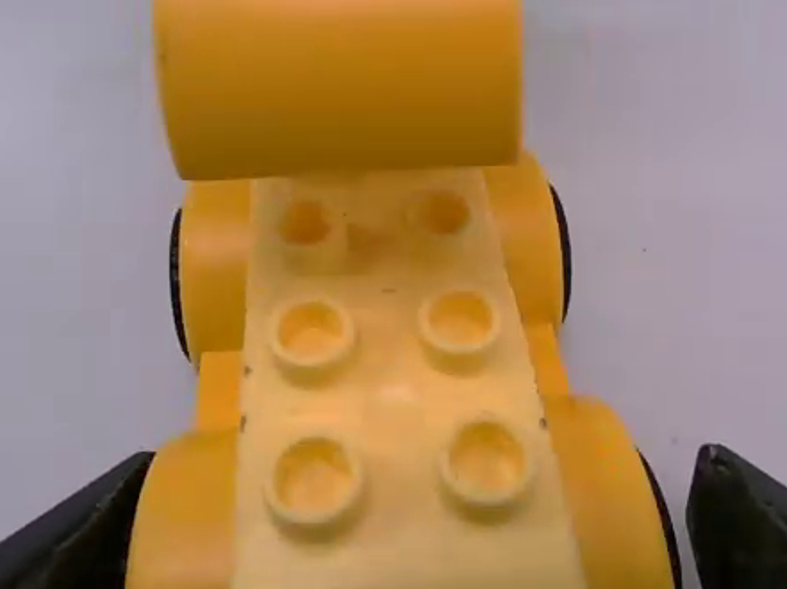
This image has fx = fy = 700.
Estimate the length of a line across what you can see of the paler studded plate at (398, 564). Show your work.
Physical span ≈ 2.8 cm
Edge pixels: (241, 410), (543, 410)
Span in pixels = 543 − 241 = 302 px
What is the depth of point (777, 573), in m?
0.07
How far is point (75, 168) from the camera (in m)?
0.15
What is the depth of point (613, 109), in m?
0.17
